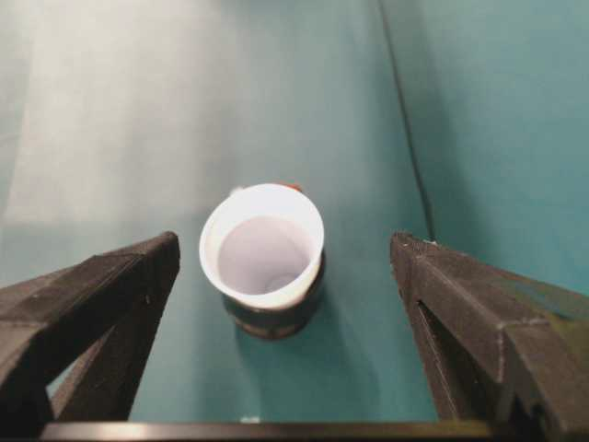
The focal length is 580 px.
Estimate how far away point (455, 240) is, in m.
0.459
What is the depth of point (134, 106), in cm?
51.6
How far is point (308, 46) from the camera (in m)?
0.557
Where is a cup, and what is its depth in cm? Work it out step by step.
Pixel: (262, 260)
Opposite edges: (261, 184), (261, 336)
Apparent size = 336 - 184 = 152 px
Real size ≈ 10.6 cm
Depth = focal length × real size / apparent size = 580 × 10.6 / 152 = 40.4 cm
